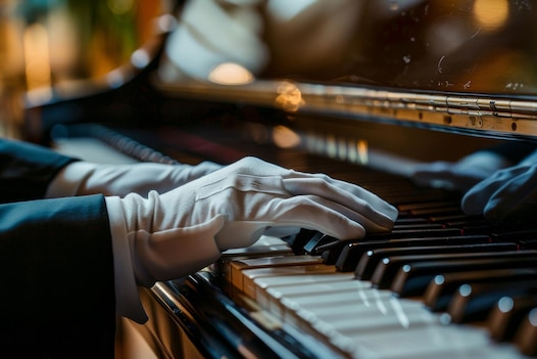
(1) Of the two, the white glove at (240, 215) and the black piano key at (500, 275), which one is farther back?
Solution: white glove
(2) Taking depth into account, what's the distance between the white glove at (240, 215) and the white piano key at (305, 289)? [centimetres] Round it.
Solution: 10
